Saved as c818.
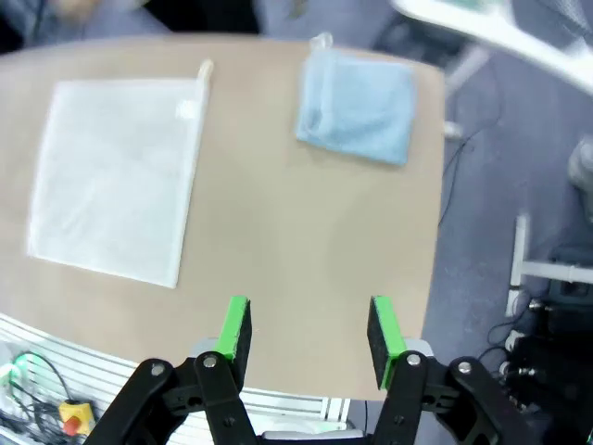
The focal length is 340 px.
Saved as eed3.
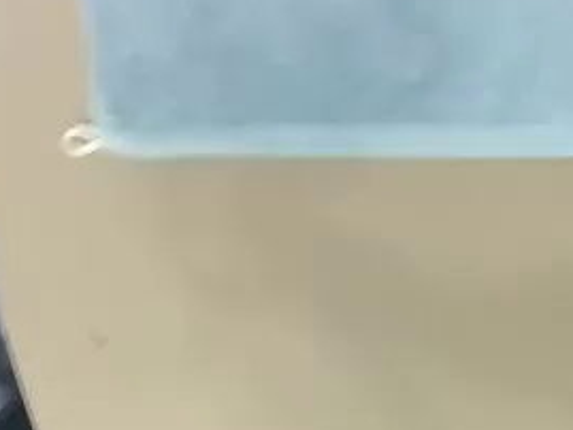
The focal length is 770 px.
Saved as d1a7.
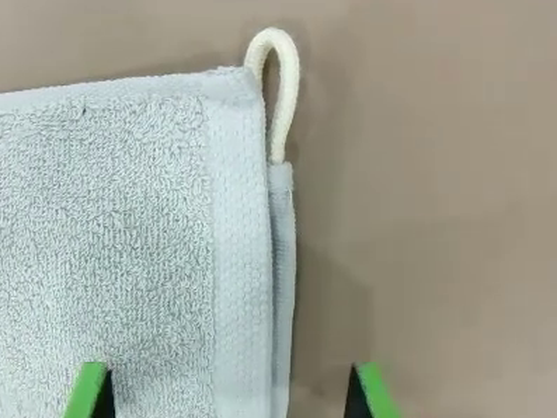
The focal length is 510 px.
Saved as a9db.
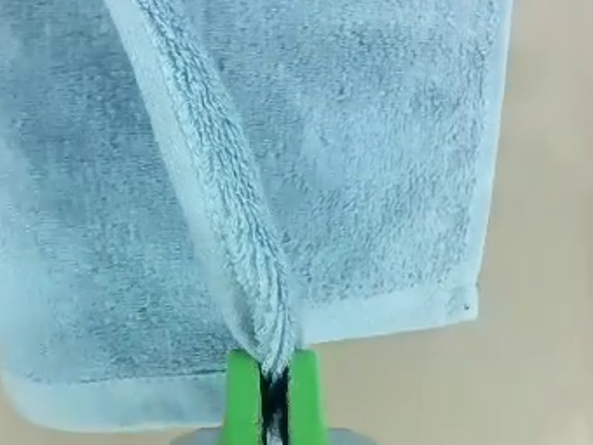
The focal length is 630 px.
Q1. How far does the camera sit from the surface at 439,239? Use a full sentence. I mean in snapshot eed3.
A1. The depth of the surface at 439,239 is 19.0 inches.

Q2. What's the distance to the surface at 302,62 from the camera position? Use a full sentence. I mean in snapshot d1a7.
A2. The distance from the camera to the surface at 302,62 comes out to 5.5 inches.

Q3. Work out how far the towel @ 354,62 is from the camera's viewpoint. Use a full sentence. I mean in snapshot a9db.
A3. Along the camera's viewing axis, the towel @ 354,62 is 7.9 inches out.

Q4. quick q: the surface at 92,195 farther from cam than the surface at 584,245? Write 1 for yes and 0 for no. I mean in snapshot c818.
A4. 0

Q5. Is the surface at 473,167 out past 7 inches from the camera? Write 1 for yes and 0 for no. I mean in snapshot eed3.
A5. 1

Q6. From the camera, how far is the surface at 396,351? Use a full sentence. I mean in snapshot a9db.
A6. The z-distance from the camera to the surface at 396,351 is 10.0 inches.

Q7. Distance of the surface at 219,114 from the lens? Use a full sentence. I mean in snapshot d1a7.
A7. The distance between the lens and the surface at 219,114 is 5.4 inches.

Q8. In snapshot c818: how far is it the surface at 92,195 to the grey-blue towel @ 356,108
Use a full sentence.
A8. The surface at 92,195 and the grey-blue towel @ 356,108 sit about 18.9 inches from each other.

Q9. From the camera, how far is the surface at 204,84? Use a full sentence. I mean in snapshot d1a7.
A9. The camera sees the surface at 204,84 at a depth of 5.4 inches.

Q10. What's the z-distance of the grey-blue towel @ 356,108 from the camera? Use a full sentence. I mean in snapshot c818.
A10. The z-distance from the camera to the grey-blue towel @ 356,108 is 20.1 inches.

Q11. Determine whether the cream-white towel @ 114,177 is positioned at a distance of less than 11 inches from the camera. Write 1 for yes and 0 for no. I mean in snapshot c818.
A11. 0

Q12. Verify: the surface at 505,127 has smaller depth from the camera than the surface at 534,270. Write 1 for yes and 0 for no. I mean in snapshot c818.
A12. 0

